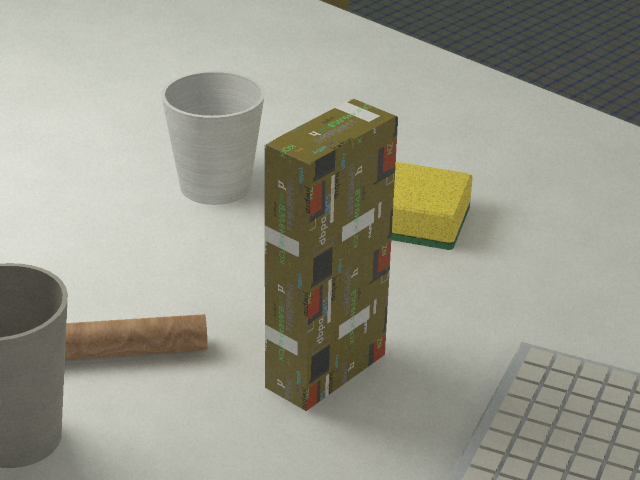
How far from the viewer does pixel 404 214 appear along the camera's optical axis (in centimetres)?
109.2

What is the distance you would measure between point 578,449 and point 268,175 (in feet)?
0.847

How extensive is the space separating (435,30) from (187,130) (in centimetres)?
256.5

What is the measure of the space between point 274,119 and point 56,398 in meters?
0.471

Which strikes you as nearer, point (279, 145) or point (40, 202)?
point (279, 145)

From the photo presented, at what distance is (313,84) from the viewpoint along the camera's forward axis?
52.62 inches

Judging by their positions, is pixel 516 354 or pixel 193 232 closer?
pixel 516 354

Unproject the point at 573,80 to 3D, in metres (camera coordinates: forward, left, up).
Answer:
(3.373, -0.605, 0.380)

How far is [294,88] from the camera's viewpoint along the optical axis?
4.360ft

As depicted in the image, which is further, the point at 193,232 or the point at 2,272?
the point at 193,232

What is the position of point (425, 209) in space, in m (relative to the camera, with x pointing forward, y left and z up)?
(1.088, -0.081, 0.023)

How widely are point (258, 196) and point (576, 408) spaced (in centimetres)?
36.0

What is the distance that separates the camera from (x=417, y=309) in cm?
103.1

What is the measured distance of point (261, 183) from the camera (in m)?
1.179

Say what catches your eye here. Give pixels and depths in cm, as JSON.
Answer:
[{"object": "cup", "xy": [213, 141], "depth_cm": 110.7}]

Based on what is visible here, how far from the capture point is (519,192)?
3.856ft

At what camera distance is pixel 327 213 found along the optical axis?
2.829 feet

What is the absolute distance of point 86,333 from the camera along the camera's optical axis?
0.959 metres
